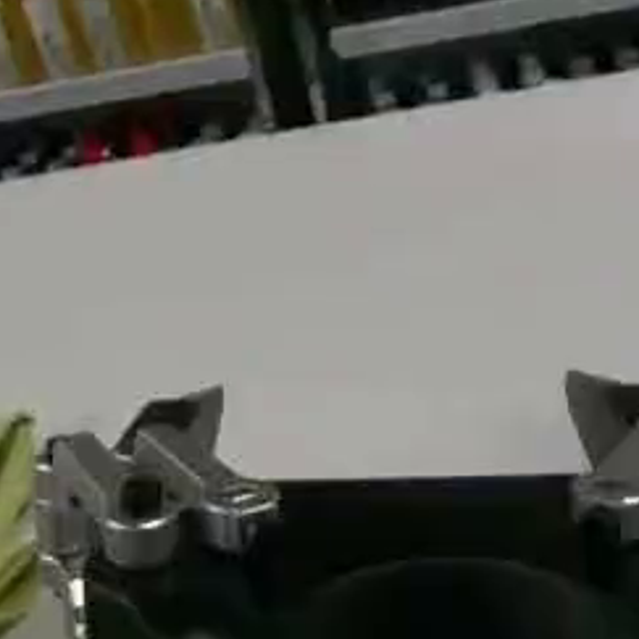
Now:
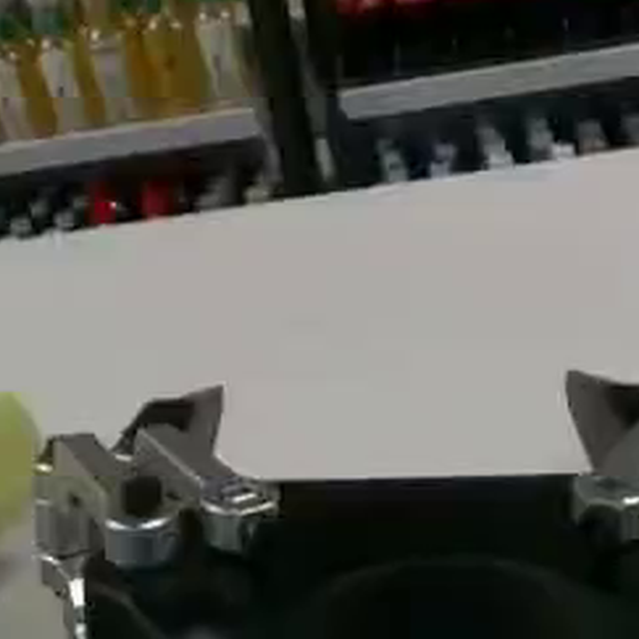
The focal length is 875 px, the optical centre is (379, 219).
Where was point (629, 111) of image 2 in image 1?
[622, 46]
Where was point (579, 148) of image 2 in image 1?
[573, 81]
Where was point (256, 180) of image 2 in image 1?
[248, 122]
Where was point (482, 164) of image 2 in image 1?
[475, 99]
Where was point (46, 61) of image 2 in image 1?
[30, 6]
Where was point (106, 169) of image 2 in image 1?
[94, 114]
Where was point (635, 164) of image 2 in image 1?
[632, 93]
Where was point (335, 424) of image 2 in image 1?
[340, 349]
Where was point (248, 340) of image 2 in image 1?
[250, 271]
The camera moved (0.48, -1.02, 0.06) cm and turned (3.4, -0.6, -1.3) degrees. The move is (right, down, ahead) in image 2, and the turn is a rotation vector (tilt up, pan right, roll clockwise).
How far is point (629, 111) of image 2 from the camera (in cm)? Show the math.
Match in image 1: (622, 46)
Lens distortion: small
Without the rotation = (622, 46) rotated by (-3.4, 0.6, 1.3) degrees = (633, 105)
Parallax in y = 105 - 111 = -6 px, too small to triangulate
Depth ≈ 129.2 cm
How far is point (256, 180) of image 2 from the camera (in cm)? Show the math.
Match in image 1: (248, 122)
Lens distortion: small
Without the rotation = (248, 122) rotated by (-3.4, 0.6, 1.3) degrees = (260, 172)
Parallax in y = 172 - 180 = -8 px, too small to triangulate
Depth ≈ 130.7 cm
